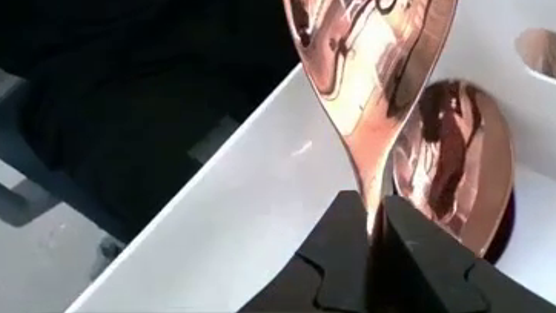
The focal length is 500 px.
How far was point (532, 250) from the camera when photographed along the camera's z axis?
0.534 feet

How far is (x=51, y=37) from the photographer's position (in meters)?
0.575

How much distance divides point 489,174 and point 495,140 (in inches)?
0.44

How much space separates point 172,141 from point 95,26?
15.6cm

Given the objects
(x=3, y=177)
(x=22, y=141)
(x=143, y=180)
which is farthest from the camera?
(x=3, y=177)

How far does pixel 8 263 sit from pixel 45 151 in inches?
32.89

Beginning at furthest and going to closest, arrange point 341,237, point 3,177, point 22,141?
point 3,177, point 22,141, point 341,237

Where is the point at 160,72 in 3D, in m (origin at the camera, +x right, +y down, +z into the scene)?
(-0.141, -0.102, 0.619)

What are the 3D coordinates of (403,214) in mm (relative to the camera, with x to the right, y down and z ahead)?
(23, 11, 91)

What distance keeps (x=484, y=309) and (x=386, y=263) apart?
0.029 meters

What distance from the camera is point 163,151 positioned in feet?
1.929

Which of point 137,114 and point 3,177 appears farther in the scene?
point 3,177

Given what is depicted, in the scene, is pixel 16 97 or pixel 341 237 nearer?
pixel 341 237

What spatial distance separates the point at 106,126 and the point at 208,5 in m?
0.194

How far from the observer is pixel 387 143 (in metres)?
0.105

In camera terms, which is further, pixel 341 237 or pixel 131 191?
pixel 131 191

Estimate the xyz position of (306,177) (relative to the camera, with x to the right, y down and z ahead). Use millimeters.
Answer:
(8, 6, 144)

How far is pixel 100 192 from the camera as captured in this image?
64.9cm

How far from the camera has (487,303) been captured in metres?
0.060

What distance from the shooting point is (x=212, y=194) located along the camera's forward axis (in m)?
0.127

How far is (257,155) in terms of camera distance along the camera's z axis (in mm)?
132

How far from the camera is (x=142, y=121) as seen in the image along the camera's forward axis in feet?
1.968
